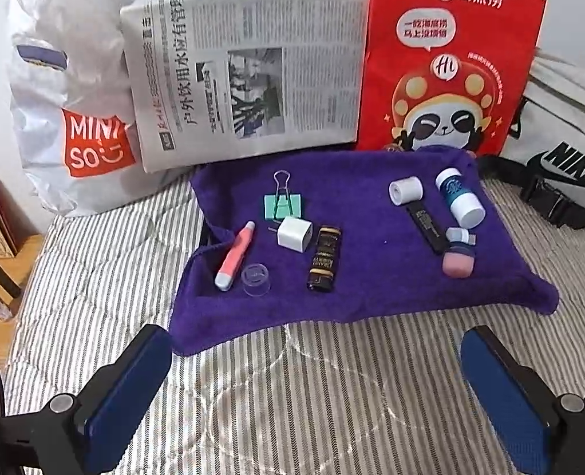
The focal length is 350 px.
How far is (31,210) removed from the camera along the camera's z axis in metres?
0.606

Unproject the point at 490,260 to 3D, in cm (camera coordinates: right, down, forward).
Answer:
(22.1, 2.7, 34.8)

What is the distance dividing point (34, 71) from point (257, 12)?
0.762ft

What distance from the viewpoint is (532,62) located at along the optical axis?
344mm

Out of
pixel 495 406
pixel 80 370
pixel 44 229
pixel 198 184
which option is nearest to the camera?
pixel 495 406

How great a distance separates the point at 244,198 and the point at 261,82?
14.0 centimetres

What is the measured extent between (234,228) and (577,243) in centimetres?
46.0

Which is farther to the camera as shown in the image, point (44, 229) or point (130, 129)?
point (44, 229)

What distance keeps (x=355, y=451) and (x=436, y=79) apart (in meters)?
0.405

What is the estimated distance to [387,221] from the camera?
396mm

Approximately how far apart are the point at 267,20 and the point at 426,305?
0.334 meters

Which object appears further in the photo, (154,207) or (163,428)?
(154,207)

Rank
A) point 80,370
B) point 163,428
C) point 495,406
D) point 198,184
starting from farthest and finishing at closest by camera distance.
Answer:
point 198,184 > point 80,370 > point 163,428 > point 495,406

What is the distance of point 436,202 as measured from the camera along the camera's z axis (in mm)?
416

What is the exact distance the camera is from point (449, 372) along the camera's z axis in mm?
279

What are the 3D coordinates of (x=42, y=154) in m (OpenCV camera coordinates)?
(-0.307, -0.098, 0.341)

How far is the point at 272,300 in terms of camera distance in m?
0.298

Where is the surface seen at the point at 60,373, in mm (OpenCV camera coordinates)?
(-238, 139, 281)

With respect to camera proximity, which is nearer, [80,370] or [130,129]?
[80,370]

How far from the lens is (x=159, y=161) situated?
12.60 inches

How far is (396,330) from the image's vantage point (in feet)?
1.018

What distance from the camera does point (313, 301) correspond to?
299mm

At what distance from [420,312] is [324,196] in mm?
184
